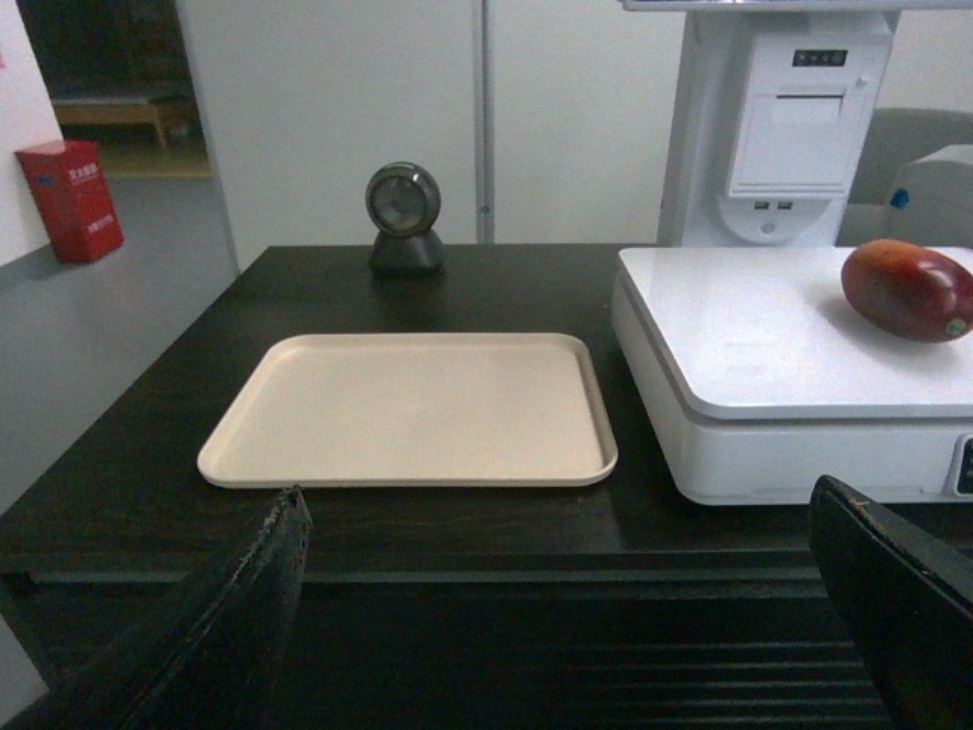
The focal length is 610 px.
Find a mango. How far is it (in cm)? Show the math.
Position in the image: (908, 291)
Edge pixels: (896, 334), (922, 247)
Apparent size = sqrt((922 - 896)**2 + (334 - 247)**2) = 91 px
True size ~ 6.4 cm
Depth = focal length * true size / apparent size = 610 * 6.4 / 91 = 42.9 cm
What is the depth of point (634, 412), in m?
0.500
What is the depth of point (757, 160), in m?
0.589
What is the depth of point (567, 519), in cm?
40.1
